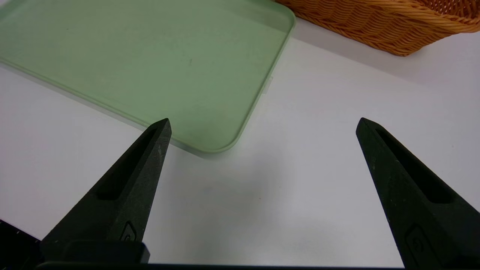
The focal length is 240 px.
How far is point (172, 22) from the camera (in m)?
0.357
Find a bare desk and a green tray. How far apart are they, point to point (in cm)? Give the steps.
Bare desk: at (300, 180), depth ~ 27.2 cm
Green tray: at (149, 56), depth ~ 32.8 cm
Difference across the image ~ 24.6 cm
Depth difference = 32.8 - 27.2 = 5.6 cm
Straight-line distance = sqrt(difference across the image**2 + depth difference**2) = sqrt(24.6**2 + 5.6**2) = 25.2 cm
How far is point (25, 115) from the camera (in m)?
0.283
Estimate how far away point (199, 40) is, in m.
0.346
